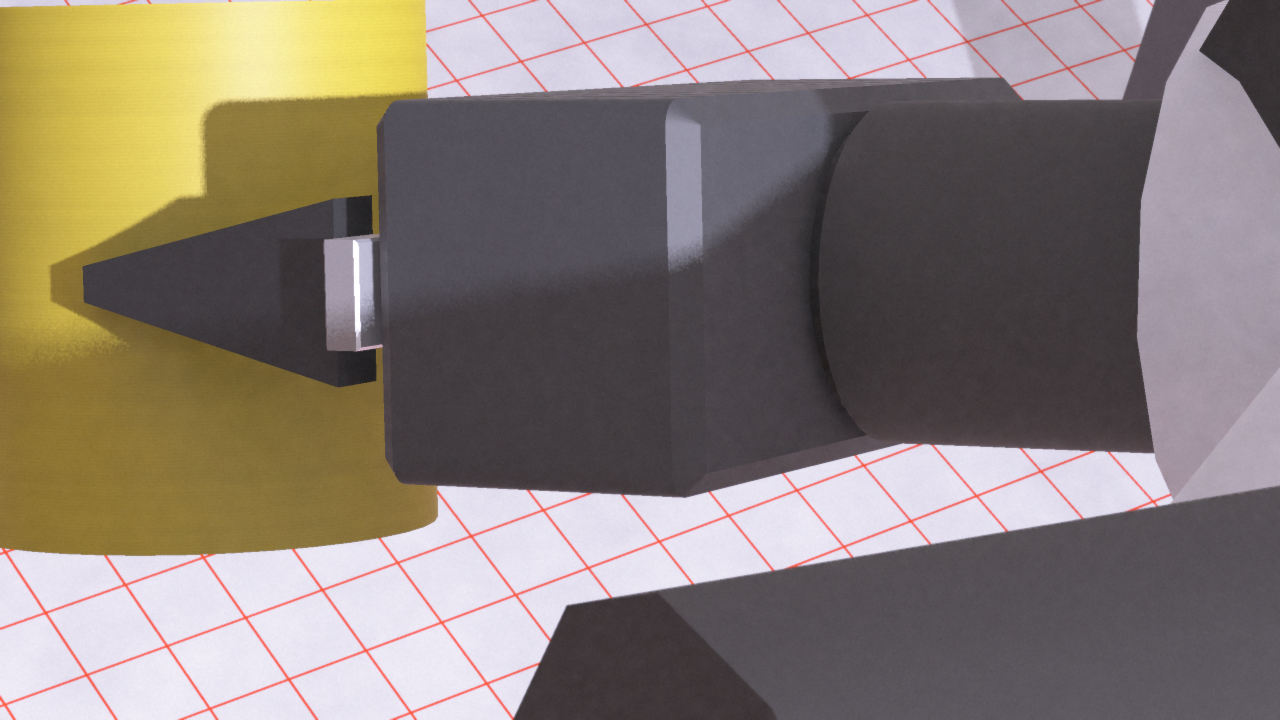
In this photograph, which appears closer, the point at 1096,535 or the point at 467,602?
the point at 1096,535

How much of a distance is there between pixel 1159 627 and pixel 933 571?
0.021 metres

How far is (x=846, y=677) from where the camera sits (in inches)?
12.66

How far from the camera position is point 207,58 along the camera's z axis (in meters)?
0.609

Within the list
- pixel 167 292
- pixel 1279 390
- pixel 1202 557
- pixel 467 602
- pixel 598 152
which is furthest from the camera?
pixel 467 602

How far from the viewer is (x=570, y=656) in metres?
0.361

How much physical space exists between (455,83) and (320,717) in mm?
499

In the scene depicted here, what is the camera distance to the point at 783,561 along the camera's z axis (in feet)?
6.940

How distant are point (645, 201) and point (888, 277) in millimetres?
42

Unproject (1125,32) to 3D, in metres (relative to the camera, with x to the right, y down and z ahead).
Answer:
(0.304, -0.205, 2.485)

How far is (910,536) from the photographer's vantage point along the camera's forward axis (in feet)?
7.034

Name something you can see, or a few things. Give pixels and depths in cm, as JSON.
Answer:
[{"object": "mug", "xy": [159, 170], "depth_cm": 61.0}]

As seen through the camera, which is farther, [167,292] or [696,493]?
[167,292]

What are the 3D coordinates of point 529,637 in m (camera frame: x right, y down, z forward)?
(-0.057, 0.143, 2.048)

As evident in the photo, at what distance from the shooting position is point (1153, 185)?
0.537m

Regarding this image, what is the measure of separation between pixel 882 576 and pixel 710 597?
0.051 feet

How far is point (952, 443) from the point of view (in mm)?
590

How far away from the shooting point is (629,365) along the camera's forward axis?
0.555m
